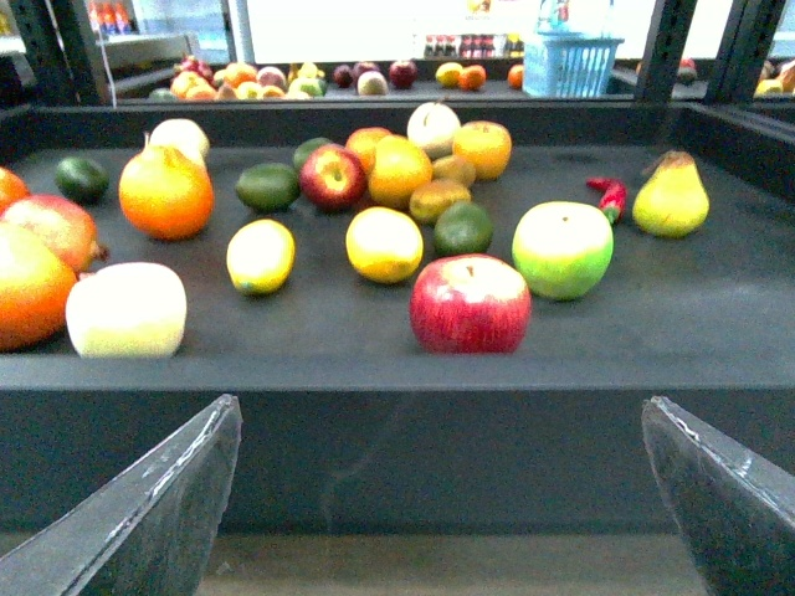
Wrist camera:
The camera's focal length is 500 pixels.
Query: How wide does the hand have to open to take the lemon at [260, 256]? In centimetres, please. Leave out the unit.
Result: 6.1
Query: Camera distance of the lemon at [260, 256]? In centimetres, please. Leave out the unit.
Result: 43.9
